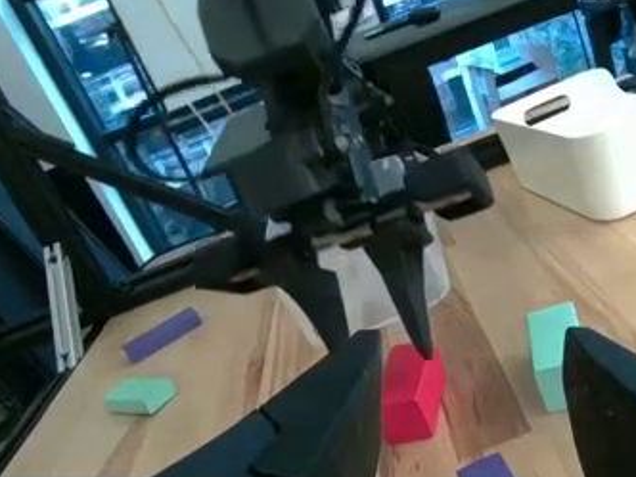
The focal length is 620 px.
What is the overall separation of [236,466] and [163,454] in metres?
0.431

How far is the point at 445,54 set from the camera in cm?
105.6

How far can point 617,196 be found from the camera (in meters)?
0.471

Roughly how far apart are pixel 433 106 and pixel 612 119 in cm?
46.7

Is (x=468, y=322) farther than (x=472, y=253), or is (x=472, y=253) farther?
(x=472, y=253)

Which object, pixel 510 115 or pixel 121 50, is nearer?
pixel 510 115

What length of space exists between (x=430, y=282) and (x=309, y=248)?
151 mm

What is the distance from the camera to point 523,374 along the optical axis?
1.206ft

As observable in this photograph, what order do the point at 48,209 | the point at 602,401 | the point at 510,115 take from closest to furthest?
the point at 602,401 < the point at 510,115 < the point at 48,209

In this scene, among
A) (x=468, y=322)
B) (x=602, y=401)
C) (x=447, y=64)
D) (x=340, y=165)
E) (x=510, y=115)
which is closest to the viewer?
(x=602, y=401)

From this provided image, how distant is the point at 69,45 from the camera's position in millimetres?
3111

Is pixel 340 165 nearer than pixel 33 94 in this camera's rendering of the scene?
Yes

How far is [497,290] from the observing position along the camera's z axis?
1.544ft

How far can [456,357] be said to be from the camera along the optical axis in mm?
415

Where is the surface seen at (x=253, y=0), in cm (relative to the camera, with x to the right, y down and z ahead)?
(-3.1, -11.9, 32.1)

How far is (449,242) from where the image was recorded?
59.1cm

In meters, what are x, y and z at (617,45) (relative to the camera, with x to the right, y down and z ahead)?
(1.526, -0.993, 2.975)

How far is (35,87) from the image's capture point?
115.98 inches

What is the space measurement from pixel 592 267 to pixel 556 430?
0.560 ft

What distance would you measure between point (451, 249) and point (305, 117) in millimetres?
276

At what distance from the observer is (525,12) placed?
1.069 m

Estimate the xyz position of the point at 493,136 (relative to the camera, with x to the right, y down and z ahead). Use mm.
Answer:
(226, -131, 775)

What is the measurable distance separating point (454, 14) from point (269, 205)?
0.922 m
